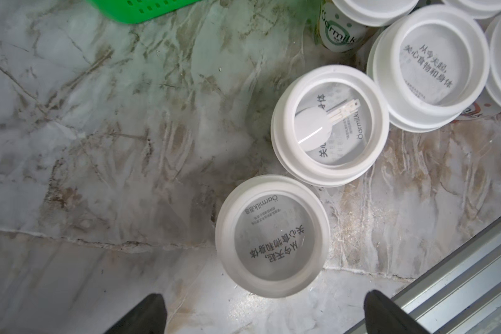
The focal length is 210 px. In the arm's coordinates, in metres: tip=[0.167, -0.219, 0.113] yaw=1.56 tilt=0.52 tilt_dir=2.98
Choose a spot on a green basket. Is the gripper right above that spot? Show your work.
Green basket: at (129, 5)
Spot straight below the gripper: (260, 277)
Offset right in the image ≈ -0.100 m
Offset up in the image ≈ 0.185 m
Image right, in the arm's axes = (cos(yaw), sin(yaw)) = (cos(1.56), sin(1.56)) = (0.011, 1.000)
Image up, in the arm's axes = (-sin(yaw), cos(yaw)) = (-1.000, 0.011)
Move = offset right × image right + offset up × image up = -0.100 × (0.011, 1.000) + 0.185 × (-1.000, 0.011) = (-0.186, -0.098) m
Target = tip + move = (0.167, -0.219) + (-0.186, -0.098) = (-0.019, -0.317) m
Length of the move = √((-0.186)² + (-0.098)²) = 0.210 m
Lined up (within 0.02 m)? 0.210 ≥ 0.02, so no
